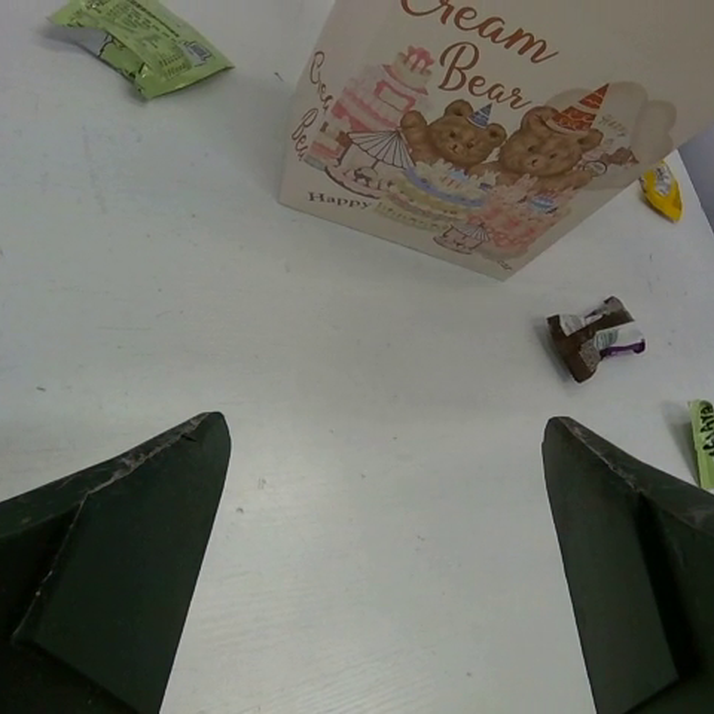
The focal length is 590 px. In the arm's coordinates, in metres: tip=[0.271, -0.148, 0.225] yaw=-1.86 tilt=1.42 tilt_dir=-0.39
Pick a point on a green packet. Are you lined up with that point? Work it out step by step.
Green packet: at (136, 36)
Spot straight below the gripper: (188, 556)
Offset right in the image ≈ -0.101 m
Offset up in the image ≈ 0.323 m
Image right, in the arm's axes = (cos(yaw), sin(yaw)) = (cos(-1.86), sin(-1.86)) = (-0.285, -0.958)
Image up, in the arm's axes = (-sin(yaw), cos(yaw)) = (0.958, -0.285)
Move = offset right × image right + offset up × image up = -0.101 × (-0.285, -0.958) + 0.323 × (0.958, -0.285) = (0.338, 0.005) m
Goal = tip + move = (0.271, -0.148) + (0.338, 0.005) = (0.609, -0.143) m
Length of the move = √(0.338² + 0.005²) = 0.338 m
Lined up (within 0.02 m)? 0.338 ≥ 0.02, so no
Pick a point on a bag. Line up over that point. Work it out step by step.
Bag: at (463, 130)
Spot straight below the gripper: (188, 556)
Offset right in the image ≈ 0.084 m
Offset up in the image ≈ 0.230 m
Image right, in the arm's axes = (cos(yaw), sin(yaw)) = (cos(-1.86), sin(-1.86)) = (-0.285, -0.958)
Image up, in the arm's axes = (-sin(yaw), cos(yaw)) = (0.958, -0.285)
Move = offset right × image right + offset up × image up = 0.084 × (-0.285, -0.958) + 0.230 × (0.958, -0.285) = (0.196, -0.146) m
Goal = tip + move = (0.271, -0.148) + (0.196, -0.146) = (0.467, -0.294) m
Length of the move = √(0.196² + (-0.146)²) = 0.244 m
Lined up before the move (within 0.02 m)? 0.244 ≥ 0.02, so no
